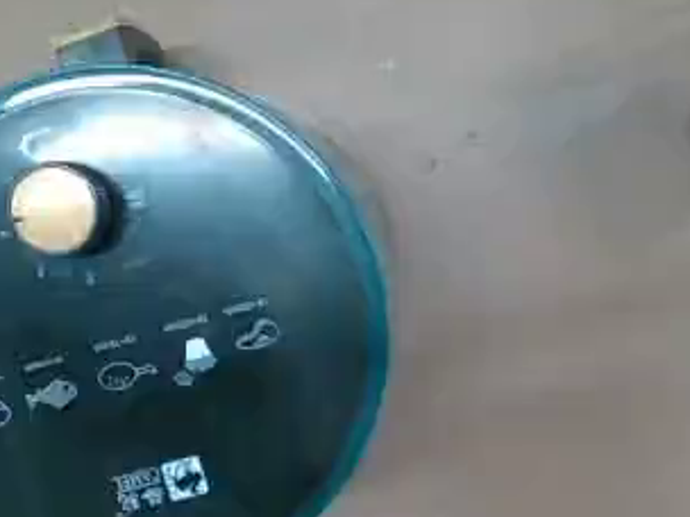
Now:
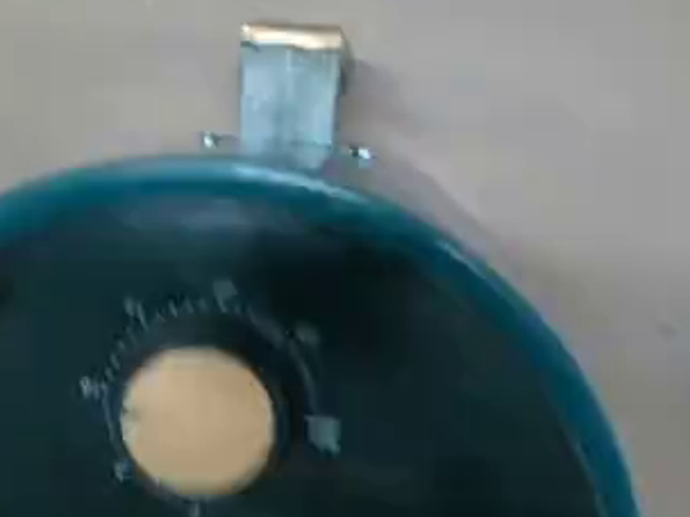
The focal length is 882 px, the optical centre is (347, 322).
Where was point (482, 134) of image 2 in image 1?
[278, 56]
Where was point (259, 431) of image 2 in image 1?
[87, 202]
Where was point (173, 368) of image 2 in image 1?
[29, 186]
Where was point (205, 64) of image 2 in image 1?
hidden
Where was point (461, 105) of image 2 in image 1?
[254, 43]
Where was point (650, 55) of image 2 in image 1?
out of view
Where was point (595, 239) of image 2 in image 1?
[391, 92]
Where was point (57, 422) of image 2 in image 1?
out of view
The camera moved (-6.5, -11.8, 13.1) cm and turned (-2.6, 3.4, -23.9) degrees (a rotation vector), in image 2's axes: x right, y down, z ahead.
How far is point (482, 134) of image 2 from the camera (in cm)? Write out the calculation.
In image 1: (278, 56)
Lens distortion: small
Corrected for the turn = (278, 56) rotated by (2.6, -3.4, 23.9) degrees = (350, -4)
Shift in y = -4 − 134 = -138 px
Pixels from centre = -4 − 322 = -326 px
Depth = (focal length × move down − pixels from centre × move ahead) ÷ shift = (882 × (-11.8) − (-326) × 13.1) ÷ (-138) = (-10407.6 − (-4270.6)) ÷ (-138) = -6137 ÷ (-138) = 44.5 cm
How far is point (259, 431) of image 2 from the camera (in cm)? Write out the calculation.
In image 1: (87, 202)
Lens distortion: small
Corrected for the turn = (87, 202) rotated by (2.6, -3.4, 23.9) degrees = (110, 51)
Shift in y = 51 − 431 = -380 px
Pixels from centre = 51 − 322 = -271 px
Depth = (focal length × move down − pixels from centre × move ahead) ÷ shift = (882 × (-11.8) − (-271) × 13.1) ÷ (-380) = (-10407.6 − (-3550.1)) ÷ (-380) = -6857.5 ÷ (-380) = 18.0 cm
